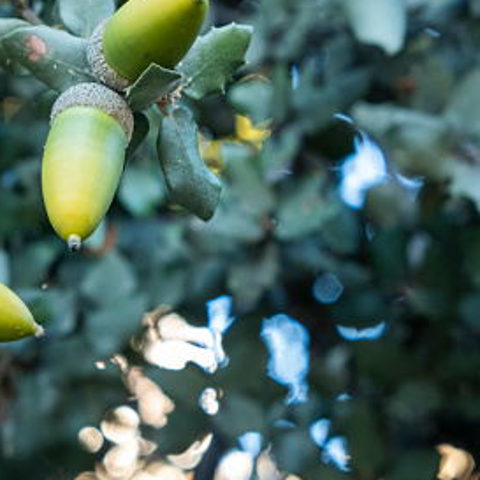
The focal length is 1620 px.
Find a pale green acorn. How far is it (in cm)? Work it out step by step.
Position in the image: (83, 159)
Edges: (69, 247), (97, 83)
Span in pixels = √((97 - 69)² + (247 - 83)²) = 166 px
Real span ≈ 2.9 cm
Distance from the camera = focal length × real span / span in pixels = 1620 × 2.9 / 166 = 28.3 cm
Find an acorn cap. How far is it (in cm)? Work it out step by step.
Position in the image: (99, 102)
Edges: (62, 94), (134, 116)
Span in pixels = √((134 - 62)² + (116 - 94)²) = 75 px
Real span ≈ 1.4 cm
Distance from the camera = focal length × real span / span in pixels = 1620 × 1.4 / 75 = 30.2 cm
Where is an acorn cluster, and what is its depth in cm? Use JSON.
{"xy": [106, 104], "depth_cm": 29.6}
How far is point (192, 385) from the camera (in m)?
0.50
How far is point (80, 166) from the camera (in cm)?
28.4
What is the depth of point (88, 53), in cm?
30.5
